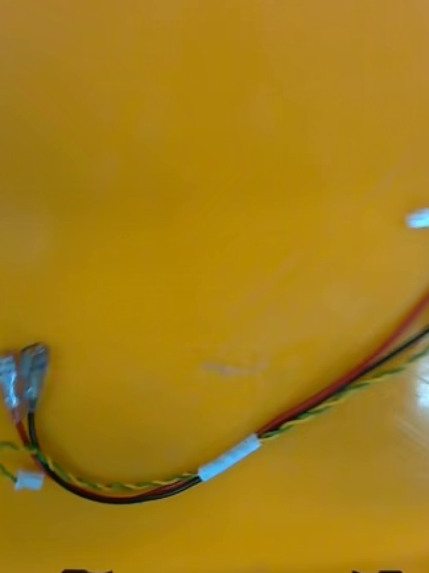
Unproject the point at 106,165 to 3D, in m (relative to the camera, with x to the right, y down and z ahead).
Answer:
(-0.025, -0.028, 0.126)

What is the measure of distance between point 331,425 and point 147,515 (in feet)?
0.24

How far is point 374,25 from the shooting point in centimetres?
11.2

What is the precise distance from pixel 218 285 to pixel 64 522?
0.360ft

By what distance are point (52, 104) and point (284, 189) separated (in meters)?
0.06

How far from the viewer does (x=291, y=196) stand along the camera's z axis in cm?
12.8

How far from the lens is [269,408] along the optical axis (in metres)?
0.16

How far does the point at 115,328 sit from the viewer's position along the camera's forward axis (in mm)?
145

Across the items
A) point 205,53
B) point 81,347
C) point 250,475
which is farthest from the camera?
point 250,475

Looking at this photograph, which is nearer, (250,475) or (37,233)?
(37,233)

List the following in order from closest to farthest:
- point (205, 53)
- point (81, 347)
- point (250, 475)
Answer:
point (205, 53) → point (81, 347) → point (250, 475)

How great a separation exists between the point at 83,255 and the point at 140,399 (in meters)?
0.05

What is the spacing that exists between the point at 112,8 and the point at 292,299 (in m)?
0.08

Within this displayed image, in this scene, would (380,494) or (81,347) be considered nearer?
(81,347)

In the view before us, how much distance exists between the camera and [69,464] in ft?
0.55

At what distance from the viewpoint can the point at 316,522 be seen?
0.18m

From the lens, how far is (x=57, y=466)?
0.553ft

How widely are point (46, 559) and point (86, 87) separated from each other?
0.550ft

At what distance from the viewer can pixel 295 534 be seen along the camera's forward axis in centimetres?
18.4

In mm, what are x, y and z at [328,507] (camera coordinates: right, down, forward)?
(40, 79, 177)

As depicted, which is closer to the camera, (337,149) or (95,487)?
(337,149)

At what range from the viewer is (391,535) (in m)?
0.18

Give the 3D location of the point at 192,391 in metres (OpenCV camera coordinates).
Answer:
(-0.007, 0.032, 0.155)
